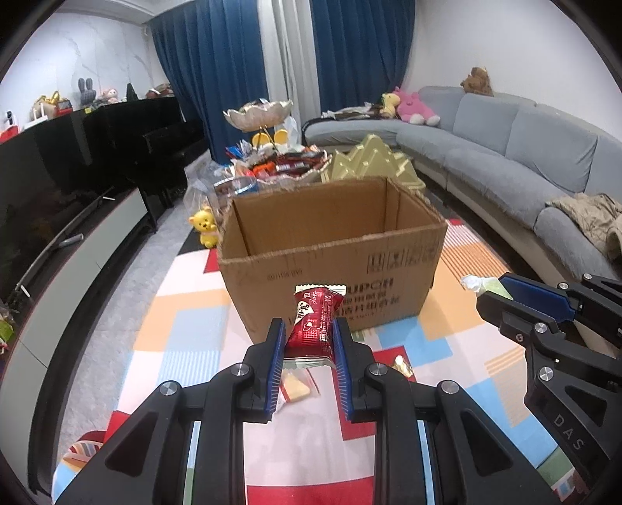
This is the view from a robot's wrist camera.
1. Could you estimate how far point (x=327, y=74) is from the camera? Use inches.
78.5 inches.
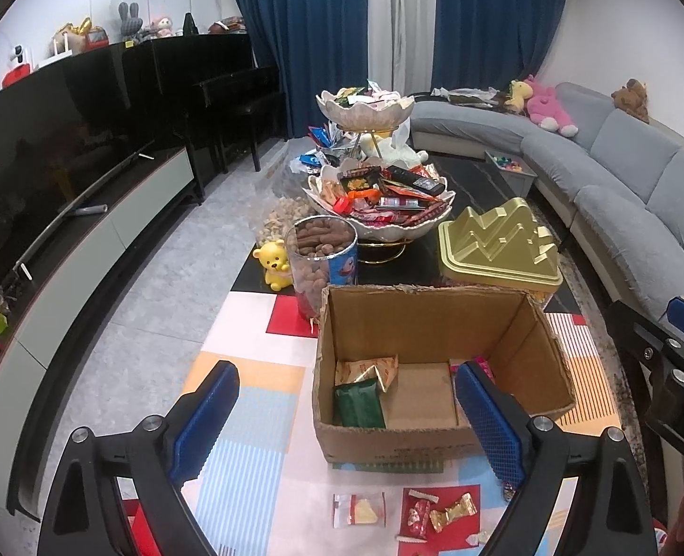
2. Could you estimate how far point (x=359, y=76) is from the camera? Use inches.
79.5 inches.
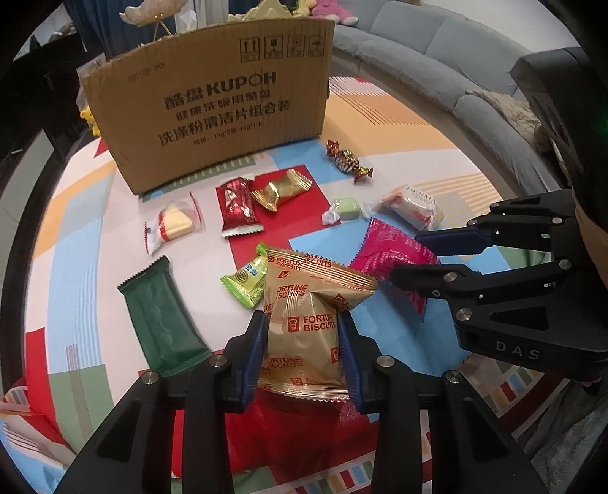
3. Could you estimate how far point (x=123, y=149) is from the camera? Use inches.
6.0 inches.
